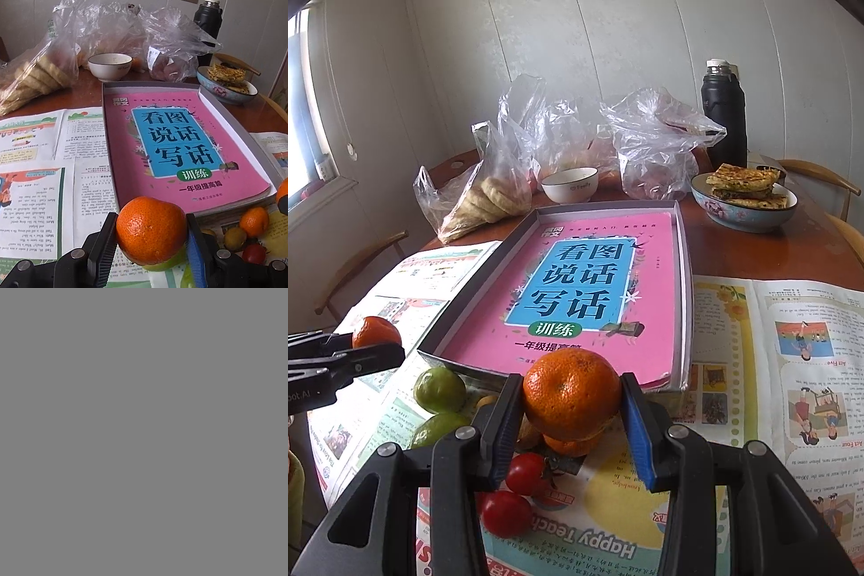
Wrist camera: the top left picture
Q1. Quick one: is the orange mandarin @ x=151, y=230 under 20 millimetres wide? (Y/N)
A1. N

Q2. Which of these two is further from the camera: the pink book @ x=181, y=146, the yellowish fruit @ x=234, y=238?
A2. The pink book

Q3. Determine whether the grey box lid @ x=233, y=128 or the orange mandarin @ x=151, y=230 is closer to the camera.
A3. The orange mandarin

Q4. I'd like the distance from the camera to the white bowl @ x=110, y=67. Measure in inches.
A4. Approx. 15.0 inches

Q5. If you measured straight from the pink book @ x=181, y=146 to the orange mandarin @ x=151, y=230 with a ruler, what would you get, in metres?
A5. Approx. 0.202 metres

